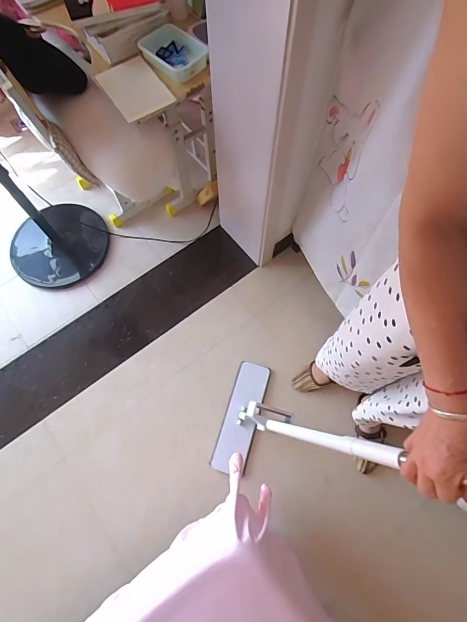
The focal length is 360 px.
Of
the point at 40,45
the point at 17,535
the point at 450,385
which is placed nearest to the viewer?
the point at 450,385

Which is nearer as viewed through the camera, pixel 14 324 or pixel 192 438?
pixel 192 438

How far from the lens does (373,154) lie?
2.385 ft

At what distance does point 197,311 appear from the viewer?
131.6 cm

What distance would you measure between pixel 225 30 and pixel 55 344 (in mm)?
1114

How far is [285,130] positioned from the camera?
2.970 feet

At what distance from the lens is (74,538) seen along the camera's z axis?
40.42 inches

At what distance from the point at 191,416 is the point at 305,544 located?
1.696 ft

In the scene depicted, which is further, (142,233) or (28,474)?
(142,233)

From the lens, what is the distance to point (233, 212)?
4.656ft

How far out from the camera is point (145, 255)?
4.703 feet

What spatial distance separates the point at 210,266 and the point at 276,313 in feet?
1.061

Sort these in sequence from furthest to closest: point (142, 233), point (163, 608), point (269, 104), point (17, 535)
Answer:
point (142, 233), point (269, 104), point (17, 535), point (163, 608)

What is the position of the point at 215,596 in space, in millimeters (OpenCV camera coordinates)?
(-33, 526, 655)

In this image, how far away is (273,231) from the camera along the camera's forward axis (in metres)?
1.245

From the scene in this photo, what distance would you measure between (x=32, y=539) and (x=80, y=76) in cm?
133.5

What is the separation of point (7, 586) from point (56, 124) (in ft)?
4.348

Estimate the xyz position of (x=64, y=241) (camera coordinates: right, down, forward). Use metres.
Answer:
(-0.682, -0.279, 1.437)

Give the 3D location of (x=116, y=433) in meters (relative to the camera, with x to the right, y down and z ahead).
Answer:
(-0.379, 0.398, 1.154)

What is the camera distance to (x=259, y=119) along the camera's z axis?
4.190ft

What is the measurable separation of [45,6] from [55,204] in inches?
25.93

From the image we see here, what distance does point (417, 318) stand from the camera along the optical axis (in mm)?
369

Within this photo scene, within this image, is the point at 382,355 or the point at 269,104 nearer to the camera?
the point at 382,355
